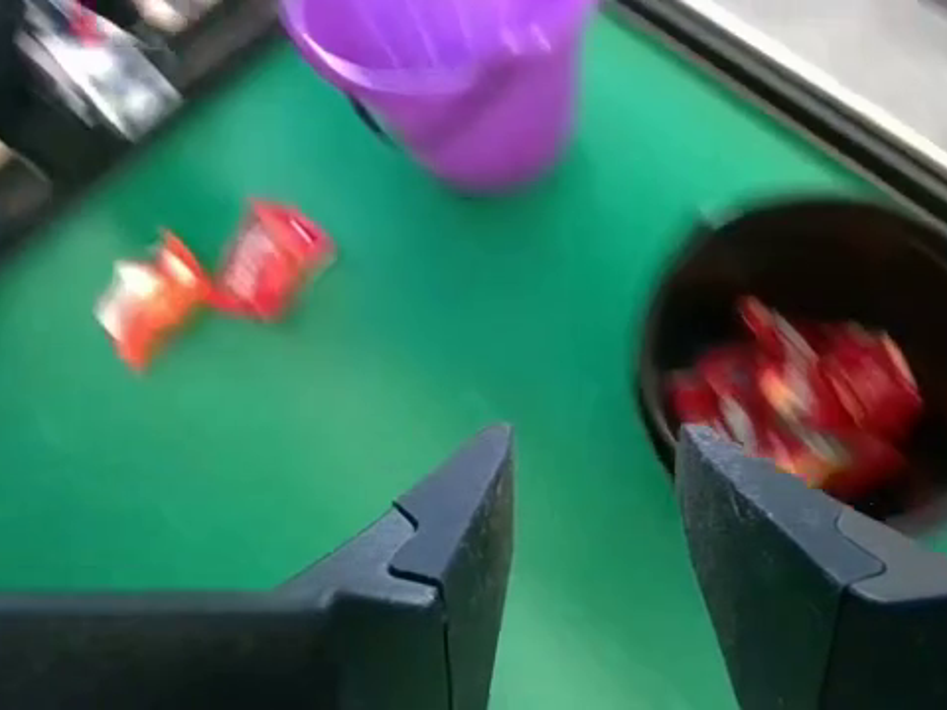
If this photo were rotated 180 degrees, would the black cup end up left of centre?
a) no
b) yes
b
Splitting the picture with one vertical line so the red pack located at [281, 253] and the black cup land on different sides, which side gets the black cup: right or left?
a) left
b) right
b
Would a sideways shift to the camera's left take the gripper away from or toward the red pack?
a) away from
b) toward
b
